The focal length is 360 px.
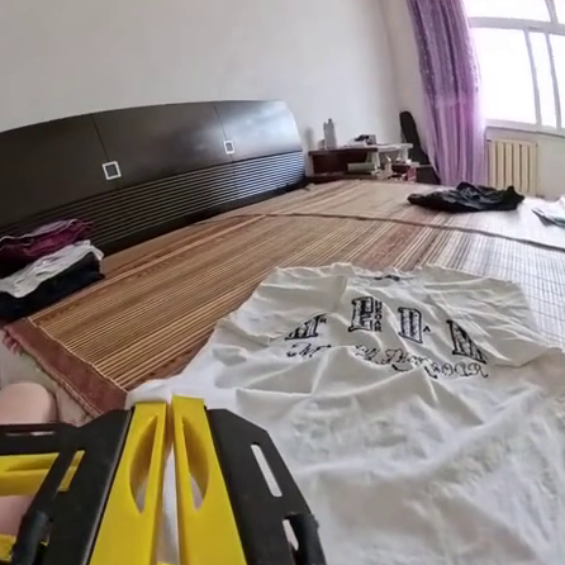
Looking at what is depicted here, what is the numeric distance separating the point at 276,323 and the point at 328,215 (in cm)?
95.3

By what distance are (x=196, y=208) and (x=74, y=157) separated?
2.646 feet

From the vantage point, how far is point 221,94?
2.37 metres

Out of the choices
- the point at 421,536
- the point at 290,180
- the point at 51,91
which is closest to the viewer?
the point at 421,536

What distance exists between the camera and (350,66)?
3842 mm

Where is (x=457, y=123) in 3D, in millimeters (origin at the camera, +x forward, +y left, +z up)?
(4600, -2496, 2194)

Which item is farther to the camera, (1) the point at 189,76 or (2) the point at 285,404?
(1) the point at 189,76

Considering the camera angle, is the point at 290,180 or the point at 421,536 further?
the point at 290,180

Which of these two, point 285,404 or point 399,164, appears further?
point 399,164

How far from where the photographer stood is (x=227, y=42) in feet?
7.77

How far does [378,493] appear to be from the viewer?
0.37 m

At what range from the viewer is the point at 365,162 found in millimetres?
3023

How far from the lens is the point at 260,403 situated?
0.52 m

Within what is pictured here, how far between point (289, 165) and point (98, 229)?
5.617 feet

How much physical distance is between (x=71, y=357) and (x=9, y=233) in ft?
3.43

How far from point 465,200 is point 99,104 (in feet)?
6.19

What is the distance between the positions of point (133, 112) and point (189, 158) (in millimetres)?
439

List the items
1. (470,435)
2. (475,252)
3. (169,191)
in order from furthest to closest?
1. (169,191)
2. (475,252)
3. (470,435)

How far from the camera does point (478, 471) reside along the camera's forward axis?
378 millimetres

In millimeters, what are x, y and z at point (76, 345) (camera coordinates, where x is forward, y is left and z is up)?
(719, 471, -135)

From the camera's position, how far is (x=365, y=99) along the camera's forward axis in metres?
4.17

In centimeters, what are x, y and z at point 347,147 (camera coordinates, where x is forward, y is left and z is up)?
(311.6, -60.8, 117.0)

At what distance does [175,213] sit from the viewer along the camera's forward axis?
2.02 meters
